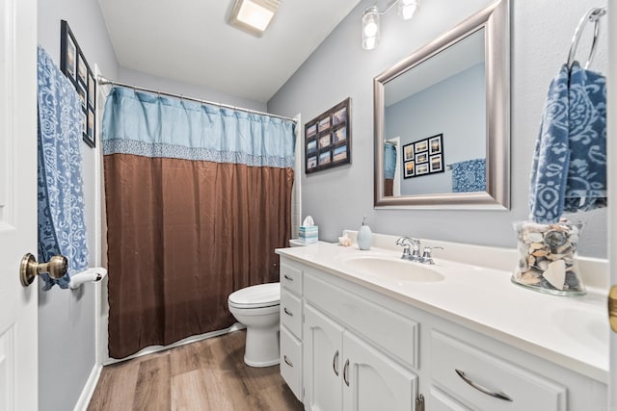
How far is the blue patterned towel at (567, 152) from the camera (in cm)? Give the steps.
Opposite edges: (574, 61), (574, 212)
True span ≈ 34.3 cm
Apparent span = 212 − 61 = 151 px
Focal length ≈ 240 px
Distance from the camera = focal length × true span / apparent span = 240 × 34.3 / 151 = 54.5 cm
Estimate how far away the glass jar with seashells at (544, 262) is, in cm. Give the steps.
Opposite edges: (564, 219), (564, 295)
True span ≈ 21.8 cm
Apparent span = 295 − 219 = 76 px
Distance from the camera = focal length × true span / apparent span = 240 × 21.8 / 76 = 68.8 cm
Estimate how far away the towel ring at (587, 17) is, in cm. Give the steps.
Opposite edges: (600, 7), (584, 68)
True span ≈ 15.8 cm
Apparent span = √((600 − 584)² + (68 − 7)²) = 63 px
Distance from the camera = focal length × true span / apparent span = 240 × 15.8 / 63 = 60.2 cm
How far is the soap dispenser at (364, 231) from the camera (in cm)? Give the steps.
Opposite edges: (364, 216), (364, 250)
True span ≈ 19.5 cm
Apparent span = 250 − 216 = 34 px
Distance from the camera = focal length × true span / apparent span = 240 × 19.5 / 34 = 137.6 cm
